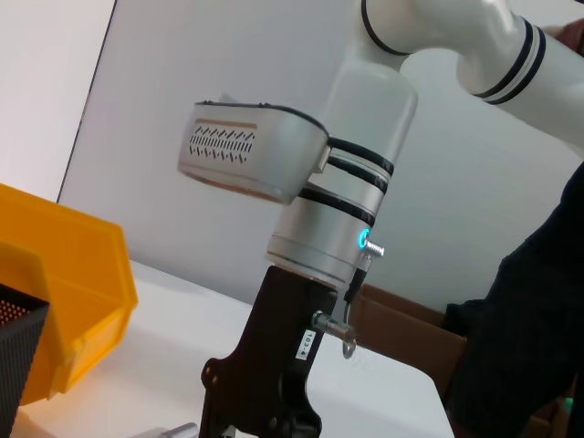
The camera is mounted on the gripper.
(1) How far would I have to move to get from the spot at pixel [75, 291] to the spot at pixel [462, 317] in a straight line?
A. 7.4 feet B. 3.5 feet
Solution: A. 7.4 feet
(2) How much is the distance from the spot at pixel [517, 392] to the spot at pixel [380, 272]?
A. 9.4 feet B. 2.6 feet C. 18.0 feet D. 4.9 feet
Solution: D. 4.9 feet
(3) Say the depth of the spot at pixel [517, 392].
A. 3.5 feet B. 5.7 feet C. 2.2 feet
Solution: A. 3.5 feet
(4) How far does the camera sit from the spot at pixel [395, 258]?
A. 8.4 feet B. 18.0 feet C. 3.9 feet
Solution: A. 8.4 feet
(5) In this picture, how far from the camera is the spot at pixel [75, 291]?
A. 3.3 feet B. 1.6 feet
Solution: B. 1.6 feet
